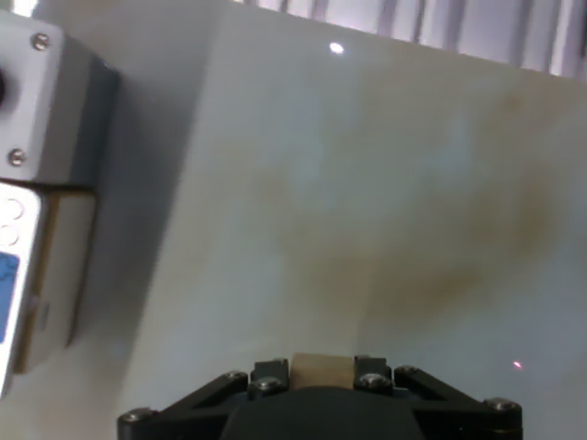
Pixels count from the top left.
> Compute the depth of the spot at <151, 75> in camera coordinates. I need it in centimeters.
32.0 centimeters
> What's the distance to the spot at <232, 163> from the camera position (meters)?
0.319 meters
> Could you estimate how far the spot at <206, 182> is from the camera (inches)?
12.6 inches
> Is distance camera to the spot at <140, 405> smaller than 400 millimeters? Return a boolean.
True
